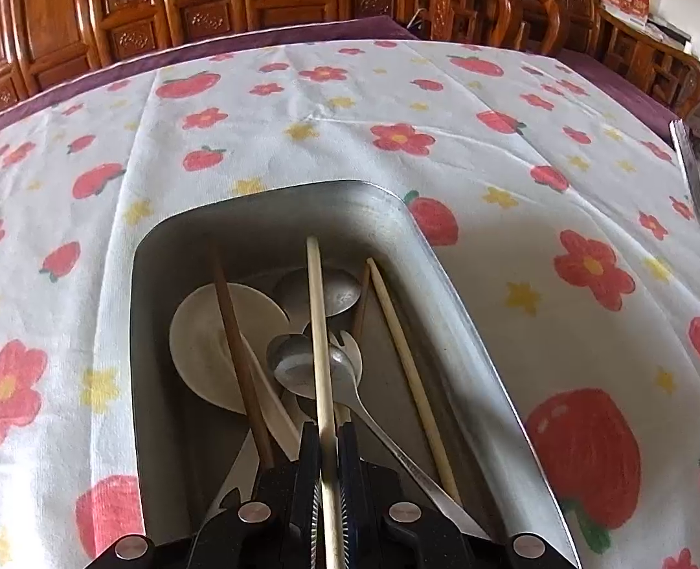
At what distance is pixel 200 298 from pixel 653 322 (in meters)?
0.28

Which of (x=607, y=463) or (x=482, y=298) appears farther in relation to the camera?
(x=482, y=298)

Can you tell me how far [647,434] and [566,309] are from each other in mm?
90

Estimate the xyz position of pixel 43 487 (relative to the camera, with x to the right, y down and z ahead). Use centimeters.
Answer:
(-15.0, 9.4, 13.2)

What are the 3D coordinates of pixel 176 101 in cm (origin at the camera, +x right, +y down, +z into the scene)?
(-18.5, -20.7, 37.7)

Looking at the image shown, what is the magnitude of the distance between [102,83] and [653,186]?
1.09m

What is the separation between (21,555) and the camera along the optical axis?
0.11 meters

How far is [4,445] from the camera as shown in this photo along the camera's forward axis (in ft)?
0.46

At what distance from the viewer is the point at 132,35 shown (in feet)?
2.82

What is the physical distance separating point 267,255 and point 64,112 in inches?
18.00

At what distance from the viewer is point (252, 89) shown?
388 mm

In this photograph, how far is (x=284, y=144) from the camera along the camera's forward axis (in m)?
0.31

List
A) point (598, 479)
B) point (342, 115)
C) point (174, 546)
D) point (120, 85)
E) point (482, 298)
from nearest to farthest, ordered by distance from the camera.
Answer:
point (174, 546)
point (598, 479)
point (482, 298)
point (342, 115)
point (120, 85)

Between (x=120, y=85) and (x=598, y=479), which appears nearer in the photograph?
(x=598, y=479)

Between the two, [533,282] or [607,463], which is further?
[533,282]

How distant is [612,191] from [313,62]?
37.0 cm

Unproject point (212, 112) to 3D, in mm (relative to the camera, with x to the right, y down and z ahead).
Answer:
(-133, -174, 354)

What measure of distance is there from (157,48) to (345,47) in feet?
2.56

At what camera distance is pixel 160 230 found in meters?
0.16

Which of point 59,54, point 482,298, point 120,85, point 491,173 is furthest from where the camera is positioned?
point 59,54

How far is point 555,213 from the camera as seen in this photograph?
273mm

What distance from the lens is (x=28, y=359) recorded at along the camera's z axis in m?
0.18

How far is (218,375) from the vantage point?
0.15 metres
